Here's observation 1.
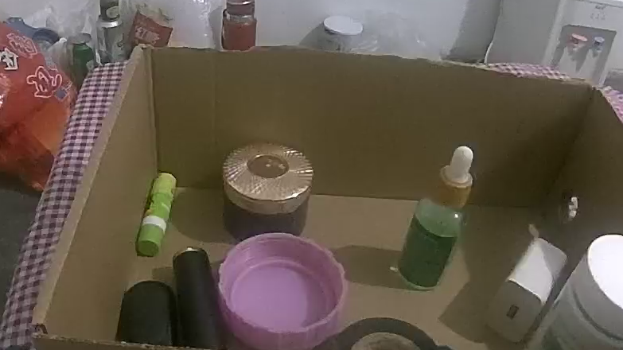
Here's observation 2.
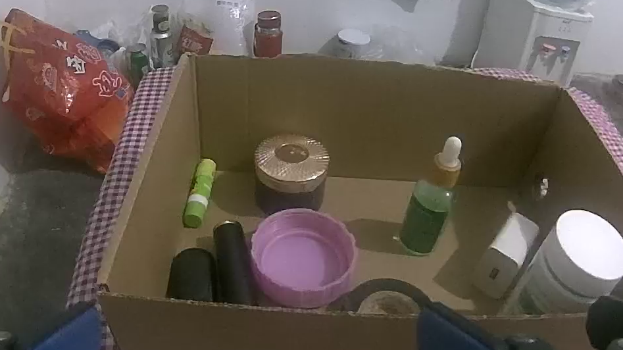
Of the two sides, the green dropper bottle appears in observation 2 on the right.
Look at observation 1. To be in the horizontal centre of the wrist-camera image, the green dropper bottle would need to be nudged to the left.
